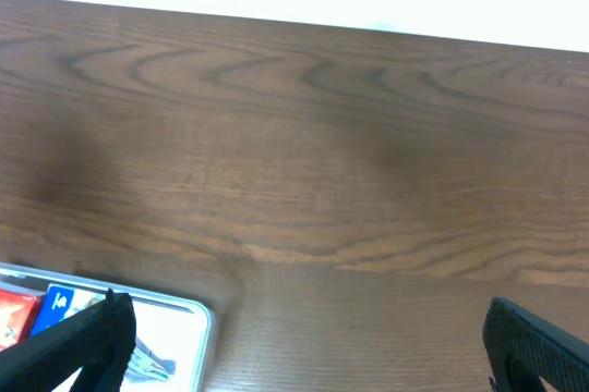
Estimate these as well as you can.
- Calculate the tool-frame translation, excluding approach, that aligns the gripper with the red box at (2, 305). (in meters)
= 0.306 to the left, then 0.174 down
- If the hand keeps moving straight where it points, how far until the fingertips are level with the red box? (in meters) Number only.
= 0.197
